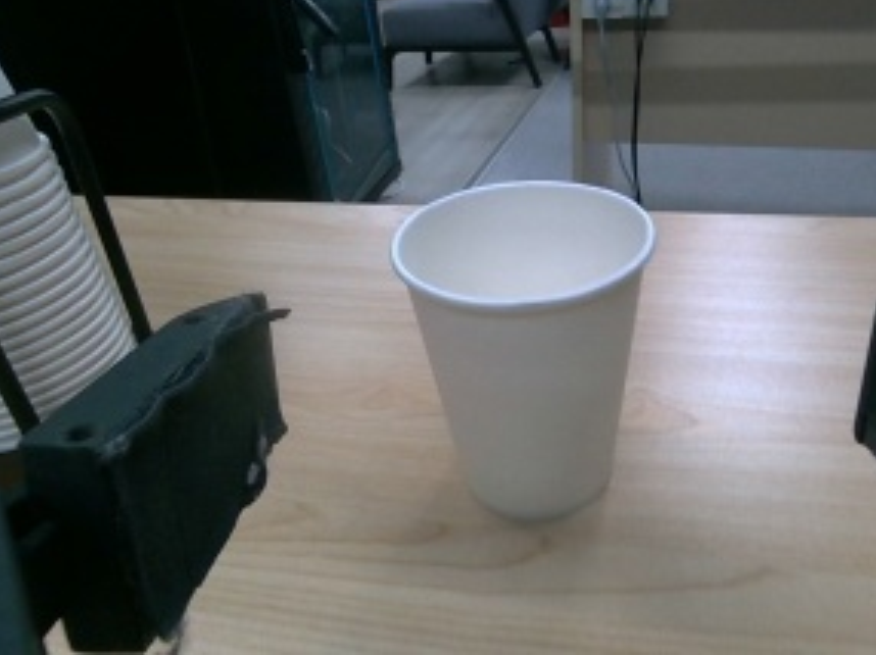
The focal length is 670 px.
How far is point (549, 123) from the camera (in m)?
2.725
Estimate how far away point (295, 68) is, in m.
1.463
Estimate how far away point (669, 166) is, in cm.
231.7
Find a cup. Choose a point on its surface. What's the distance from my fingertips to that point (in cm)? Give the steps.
Where the fingertips would meet: at (565, 325), depth ≈ 11.2 cm
Cup: at (531, 338), depth ≈ 16.7 cm
Ahead = object depth − fingertip depth = 16.7 − 11.2 = 5.5 cm
Right of the fingertips ≈ -0.4 cm
Down from the fingertips ≈ 0.6 cm
Distance = √(ahead² + right² + down²) = √(5.5² + (-0.4)² + 0.6²) = 5.5 cm
